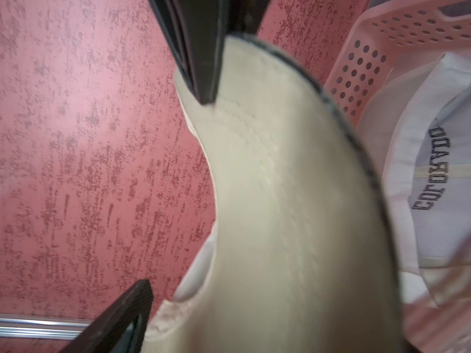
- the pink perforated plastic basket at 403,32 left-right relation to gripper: Right
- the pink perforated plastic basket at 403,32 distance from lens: 23 centimeters
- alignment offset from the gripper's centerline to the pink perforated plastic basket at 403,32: 20 centimeters to the right, 12 centimeters up
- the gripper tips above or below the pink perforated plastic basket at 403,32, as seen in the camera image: Below
